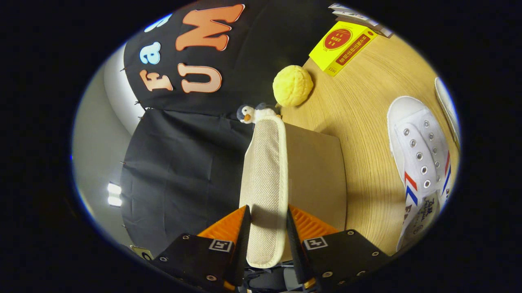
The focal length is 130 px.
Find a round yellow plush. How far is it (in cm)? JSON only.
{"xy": [292, 84], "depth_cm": 36.0}
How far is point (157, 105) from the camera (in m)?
0.881
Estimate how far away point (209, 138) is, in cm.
107.6
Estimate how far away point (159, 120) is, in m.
0.946
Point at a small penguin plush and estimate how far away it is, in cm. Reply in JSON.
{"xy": [249, 114], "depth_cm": 59.6}
